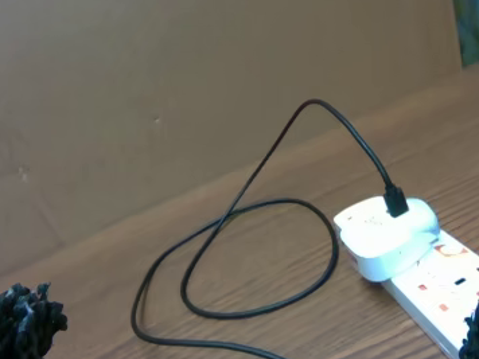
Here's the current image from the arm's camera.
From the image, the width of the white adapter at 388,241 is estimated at 70 mm.
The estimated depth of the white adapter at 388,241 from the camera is 313 mm.
